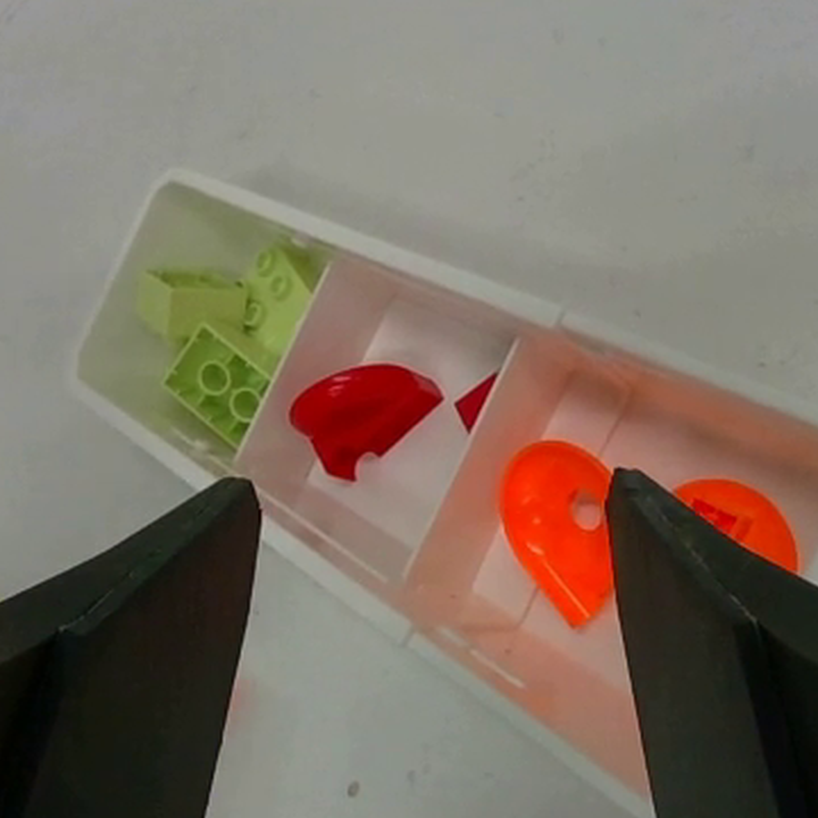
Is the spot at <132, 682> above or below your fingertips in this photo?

Below

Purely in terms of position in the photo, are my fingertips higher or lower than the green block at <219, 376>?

Lower

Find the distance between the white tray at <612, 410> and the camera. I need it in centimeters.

28.5 cm

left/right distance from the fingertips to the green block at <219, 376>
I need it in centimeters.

Left by 8.8 cm

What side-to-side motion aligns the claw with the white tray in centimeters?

Right by 5.3 cm

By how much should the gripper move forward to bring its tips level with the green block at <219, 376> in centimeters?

14.1 cm

